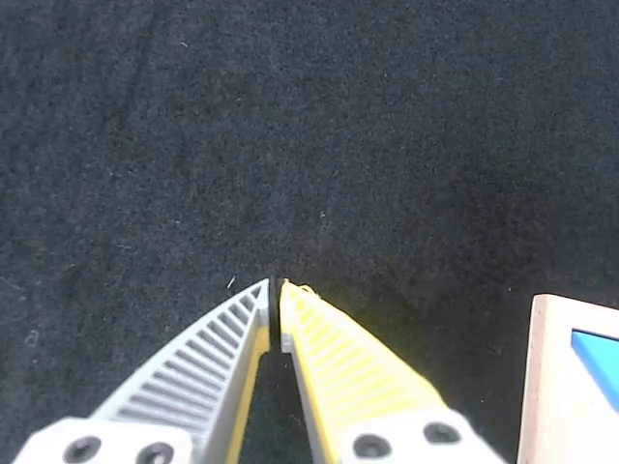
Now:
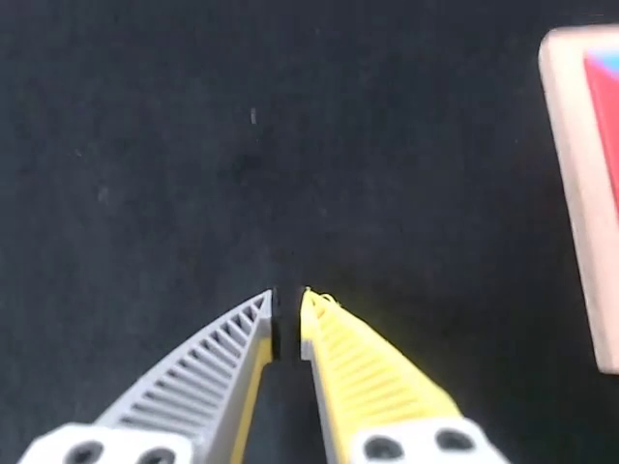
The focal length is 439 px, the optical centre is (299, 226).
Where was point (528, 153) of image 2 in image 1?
[491, 405]
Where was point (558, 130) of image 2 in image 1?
[524, 390]
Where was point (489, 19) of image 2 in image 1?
[491, 246]
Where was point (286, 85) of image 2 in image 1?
[276, 256]
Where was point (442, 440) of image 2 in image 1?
on the gripper
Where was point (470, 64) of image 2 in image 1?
[461, 290]
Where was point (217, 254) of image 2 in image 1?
hidden
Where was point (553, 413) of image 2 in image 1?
out of view
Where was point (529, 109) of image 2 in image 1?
[503, 357]
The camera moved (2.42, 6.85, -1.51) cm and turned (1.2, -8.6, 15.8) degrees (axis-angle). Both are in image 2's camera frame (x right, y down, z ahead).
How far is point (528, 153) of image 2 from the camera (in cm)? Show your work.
Same point in image 1: (491, 405)
Lens distortion: small
Corrected for the turn = (491, 405) rotated by (-1.2, 8.6, -15.8) degrees = (626, 358)
Parallax in y = 358 - 153 = 205 px
Pixels from centre = 358 - 226 = 132 px
Depth = (focal length × move down - pixels from centre × move ahead) / parallax = (439 × 6.85 - 132 × (-1.51)) / 205 = (3007.15 - (-199.32)) / 205 = 3206.47 / 205 = 15.6 cm
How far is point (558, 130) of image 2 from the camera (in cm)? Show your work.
Same point in image 1: (524, 390)
Lens distortion: small
Corrected for the turn = (524, 390) rotated by (-1.2, 8.6, -15.8) degrees = (660, 333)
Parallax in y = 333 - 130 = 203 px
Pixels from centre = 333 - 226 = 107 px
Depth = (focal length × move down - pixels from centre × move ahead) / parallax = (439 × 6.85 - 107 × (-1.51)) / 203 = (3007.15 - (-161.57)) / 203 = 3168.72 / 203 = 15.6 cm
